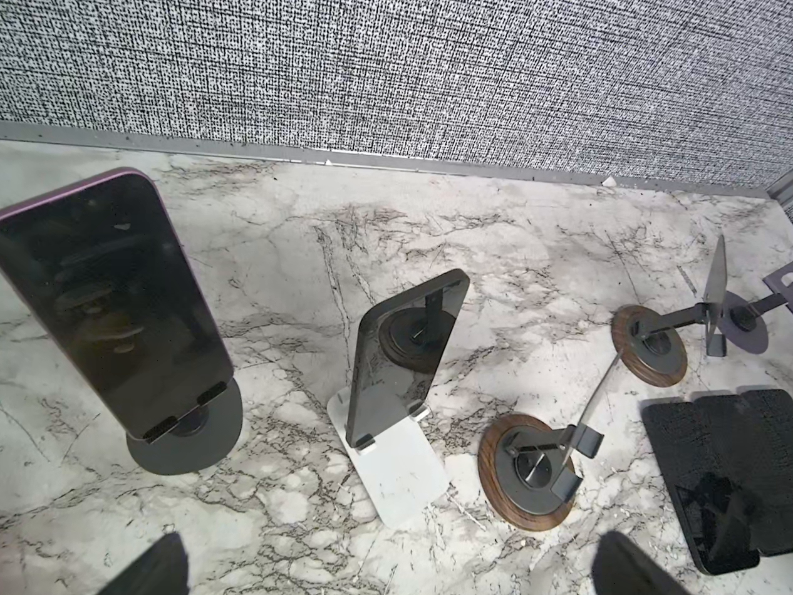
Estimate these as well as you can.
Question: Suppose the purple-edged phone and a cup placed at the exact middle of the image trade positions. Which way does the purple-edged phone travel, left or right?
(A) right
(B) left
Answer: (A)

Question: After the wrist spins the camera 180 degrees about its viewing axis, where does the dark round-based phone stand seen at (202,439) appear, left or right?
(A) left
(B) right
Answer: (B)

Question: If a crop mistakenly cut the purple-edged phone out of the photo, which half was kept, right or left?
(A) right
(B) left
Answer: (A)

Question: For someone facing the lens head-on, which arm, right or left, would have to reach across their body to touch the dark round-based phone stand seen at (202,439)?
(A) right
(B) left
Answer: (B)

